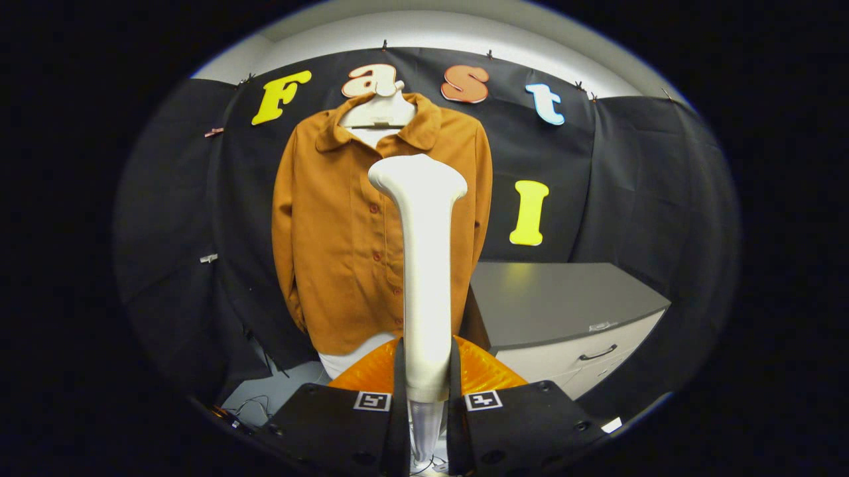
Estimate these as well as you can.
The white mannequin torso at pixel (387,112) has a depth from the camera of 13.5 inches.
